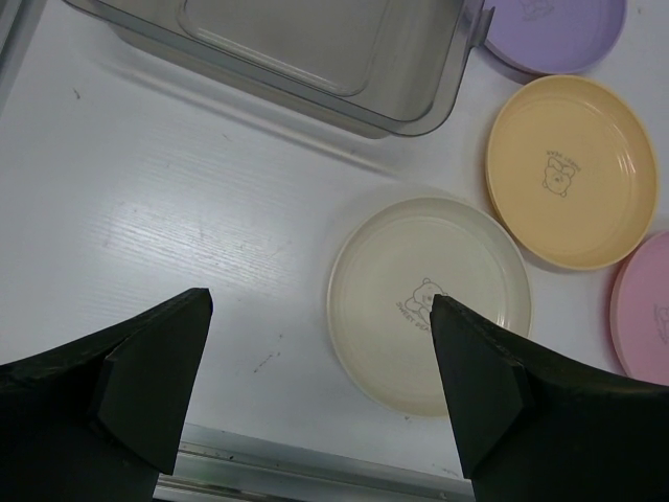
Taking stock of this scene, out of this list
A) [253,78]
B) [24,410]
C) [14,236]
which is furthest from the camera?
[14,236]

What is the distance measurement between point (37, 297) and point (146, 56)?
0.723 feet

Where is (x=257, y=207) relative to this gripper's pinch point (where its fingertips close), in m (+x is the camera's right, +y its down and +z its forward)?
(-0.062, -0.058, 0.212)

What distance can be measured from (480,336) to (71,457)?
8.8 cm

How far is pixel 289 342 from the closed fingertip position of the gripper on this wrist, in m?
0.22

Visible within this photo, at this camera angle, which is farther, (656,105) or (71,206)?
(656,105)

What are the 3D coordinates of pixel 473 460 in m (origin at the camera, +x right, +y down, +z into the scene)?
(0.035, 0.052, 0.102)

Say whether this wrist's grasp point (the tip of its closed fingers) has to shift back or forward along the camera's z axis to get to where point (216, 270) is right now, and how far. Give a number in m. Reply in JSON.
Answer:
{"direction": "forward", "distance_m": 0.201}

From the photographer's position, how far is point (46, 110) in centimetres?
33.4

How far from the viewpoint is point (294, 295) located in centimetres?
36.2

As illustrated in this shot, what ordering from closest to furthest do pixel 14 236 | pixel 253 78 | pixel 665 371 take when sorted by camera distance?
1. pixel 253 78
2. pixel 14 236
3. pixel 665 371

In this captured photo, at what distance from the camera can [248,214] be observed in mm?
360

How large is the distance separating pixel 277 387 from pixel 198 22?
331 millimetres

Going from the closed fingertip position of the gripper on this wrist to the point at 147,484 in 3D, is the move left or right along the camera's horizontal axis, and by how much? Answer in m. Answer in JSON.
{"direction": "left", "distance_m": 0.041}

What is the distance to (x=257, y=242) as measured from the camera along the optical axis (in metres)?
0.36

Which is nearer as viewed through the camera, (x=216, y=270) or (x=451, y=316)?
(x=451, y=316)

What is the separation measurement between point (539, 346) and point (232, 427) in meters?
0.31

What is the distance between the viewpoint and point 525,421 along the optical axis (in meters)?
0.07

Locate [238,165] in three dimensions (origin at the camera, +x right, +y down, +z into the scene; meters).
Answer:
(-0.084, -0.078, 0.361)

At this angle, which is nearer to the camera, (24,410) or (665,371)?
(24,410)

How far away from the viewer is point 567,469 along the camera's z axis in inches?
2.55

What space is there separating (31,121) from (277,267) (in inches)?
9.13

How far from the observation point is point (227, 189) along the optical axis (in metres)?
0.36

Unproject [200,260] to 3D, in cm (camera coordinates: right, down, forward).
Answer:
(-11.4, 0.5, 34.8)

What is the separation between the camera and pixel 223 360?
34.6 centimetres

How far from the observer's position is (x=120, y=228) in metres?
0.34

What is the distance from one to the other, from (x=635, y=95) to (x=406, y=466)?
0.47m
